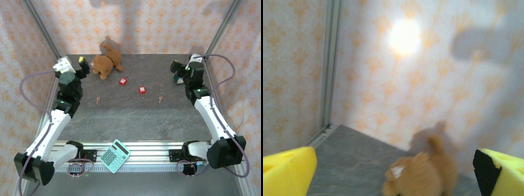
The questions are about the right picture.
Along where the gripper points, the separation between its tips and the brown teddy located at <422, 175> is 7in.
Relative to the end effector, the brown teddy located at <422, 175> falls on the right.
